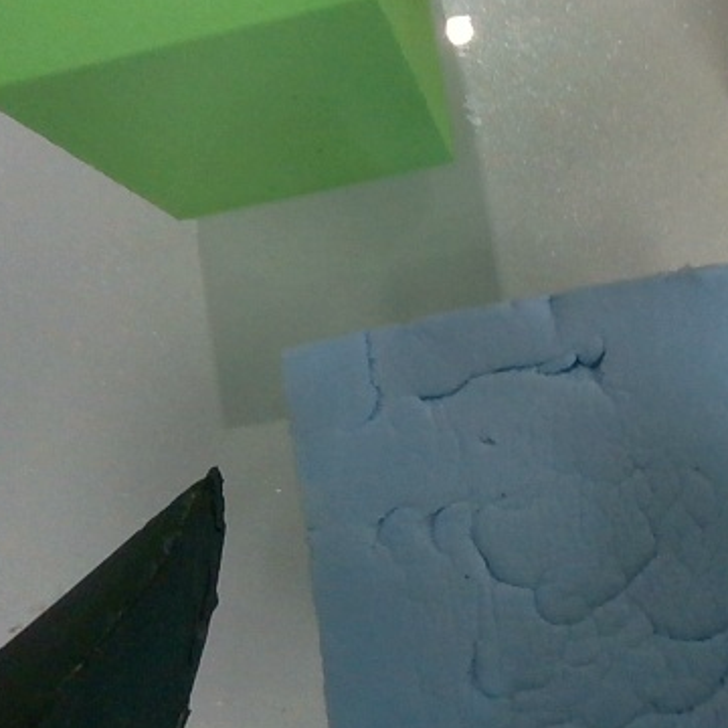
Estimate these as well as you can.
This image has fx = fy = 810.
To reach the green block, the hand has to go left.
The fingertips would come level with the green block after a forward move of 42 millimetres.
